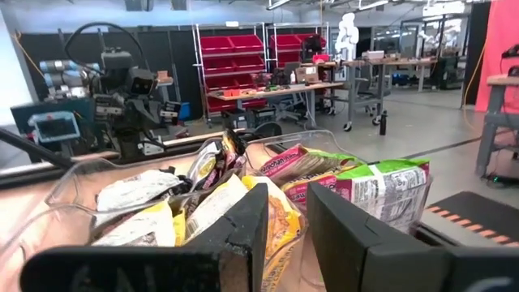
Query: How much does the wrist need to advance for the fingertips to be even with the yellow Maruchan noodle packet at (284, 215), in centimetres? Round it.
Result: 11 cm
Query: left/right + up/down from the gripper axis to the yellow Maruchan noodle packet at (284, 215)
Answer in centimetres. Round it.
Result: Right 1 cm; down 9 cm
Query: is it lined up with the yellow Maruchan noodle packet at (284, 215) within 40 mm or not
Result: No
